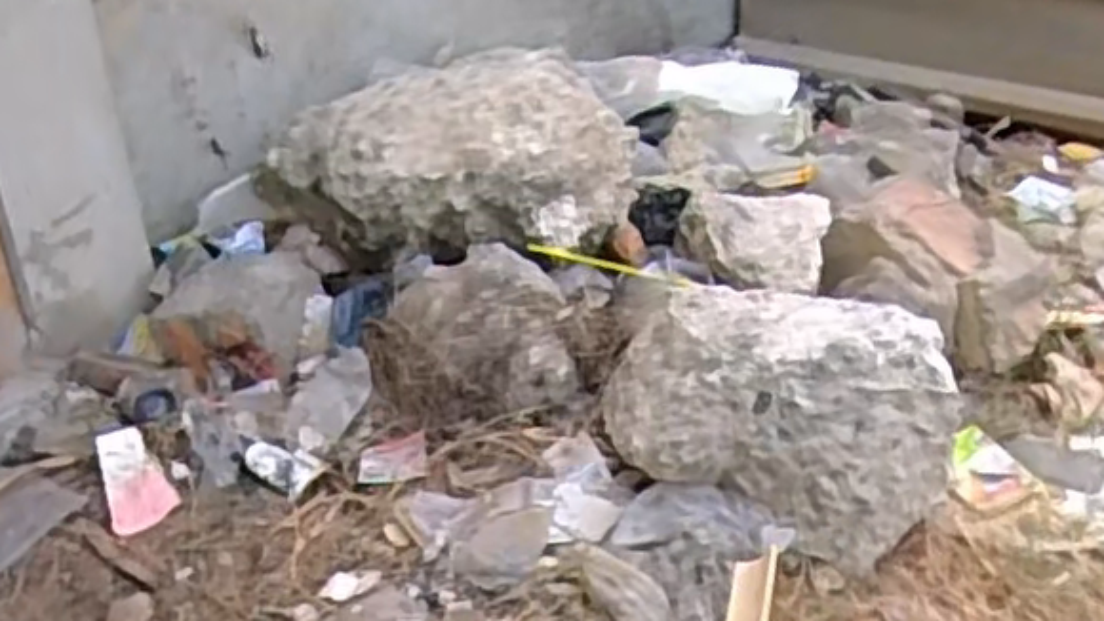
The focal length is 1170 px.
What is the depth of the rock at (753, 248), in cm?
143.0
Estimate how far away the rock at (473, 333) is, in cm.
134.0
